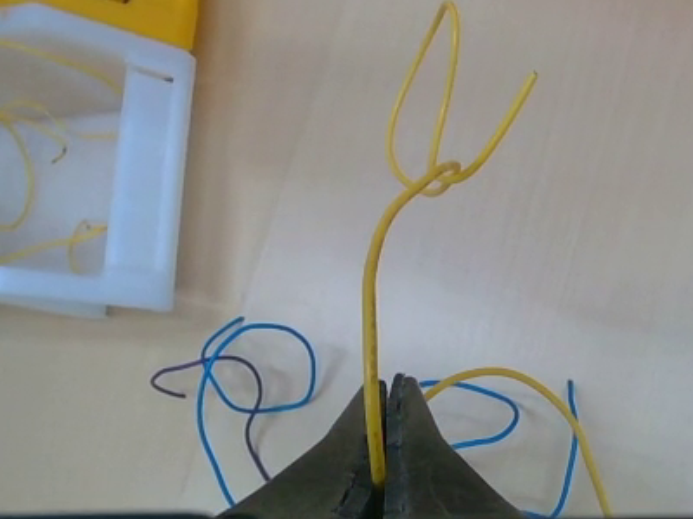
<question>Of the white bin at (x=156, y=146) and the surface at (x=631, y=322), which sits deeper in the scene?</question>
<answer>white bin at (x=156, y=146)</answer>
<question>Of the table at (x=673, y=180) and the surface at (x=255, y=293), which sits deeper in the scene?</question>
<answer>surface at (x=255, y=293)</answer>
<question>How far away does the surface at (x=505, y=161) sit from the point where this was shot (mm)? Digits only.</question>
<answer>289</answer>
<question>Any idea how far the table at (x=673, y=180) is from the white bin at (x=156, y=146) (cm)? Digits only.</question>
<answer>21.8</answer>
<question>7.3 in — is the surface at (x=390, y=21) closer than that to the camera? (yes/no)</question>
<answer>No</answer>
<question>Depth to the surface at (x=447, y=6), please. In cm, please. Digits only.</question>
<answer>31.2</answer>
